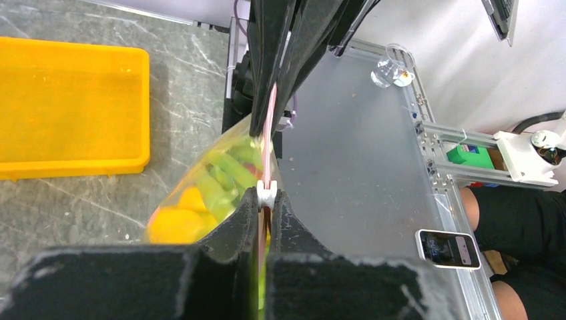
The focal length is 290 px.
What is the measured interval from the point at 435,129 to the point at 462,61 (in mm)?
661

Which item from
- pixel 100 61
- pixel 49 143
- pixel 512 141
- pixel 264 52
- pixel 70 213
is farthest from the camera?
pixel 512 141

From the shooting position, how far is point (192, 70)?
0.64 metres

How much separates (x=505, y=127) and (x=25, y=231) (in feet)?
7.59

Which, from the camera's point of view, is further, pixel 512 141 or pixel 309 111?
pixel 512 141

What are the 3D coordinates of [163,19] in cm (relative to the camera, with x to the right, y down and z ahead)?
(-28.3, -34.0, 67.9)

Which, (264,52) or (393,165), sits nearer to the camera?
(264,52)

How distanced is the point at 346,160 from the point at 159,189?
39.0 centimetres

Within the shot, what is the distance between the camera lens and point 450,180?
72.2 cm

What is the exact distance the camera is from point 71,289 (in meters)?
0.03

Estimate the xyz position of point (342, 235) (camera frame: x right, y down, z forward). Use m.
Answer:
(0.118, 0.142, 0.560)

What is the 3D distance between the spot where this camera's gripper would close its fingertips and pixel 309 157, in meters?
0.48

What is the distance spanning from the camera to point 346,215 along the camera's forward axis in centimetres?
58.2

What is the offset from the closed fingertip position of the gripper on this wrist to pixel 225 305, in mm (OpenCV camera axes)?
(-4, 8, -98)

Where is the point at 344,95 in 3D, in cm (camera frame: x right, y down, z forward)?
(16.0, -17.4, 74.7)

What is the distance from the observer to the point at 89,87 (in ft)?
1.77

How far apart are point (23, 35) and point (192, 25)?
330 mm

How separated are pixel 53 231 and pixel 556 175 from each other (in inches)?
47.63

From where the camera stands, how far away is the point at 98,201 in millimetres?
456

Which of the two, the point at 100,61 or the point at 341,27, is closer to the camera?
the point at 341,27

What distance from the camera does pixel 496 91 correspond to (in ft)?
4.82

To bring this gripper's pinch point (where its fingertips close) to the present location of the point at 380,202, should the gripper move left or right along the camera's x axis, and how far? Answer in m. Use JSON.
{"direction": "right", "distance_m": 0.218}

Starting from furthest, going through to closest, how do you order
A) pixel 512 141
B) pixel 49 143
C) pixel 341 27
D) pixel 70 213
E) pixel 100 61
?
pixel 512 141 > pixel 100 61 > pixel 49 143 > pixel 70 213 > pixel 341 27

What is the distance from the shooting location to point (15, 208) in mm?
418

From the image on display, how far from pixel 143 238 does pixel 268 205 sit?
16.03 inches

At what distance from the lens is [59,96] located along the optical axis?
0.51 m

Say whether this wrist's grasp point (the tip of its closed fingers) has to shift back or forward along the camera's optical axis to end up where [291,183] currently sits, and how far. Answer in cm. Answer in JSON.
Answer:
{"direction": "forward", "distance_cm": 42.7}
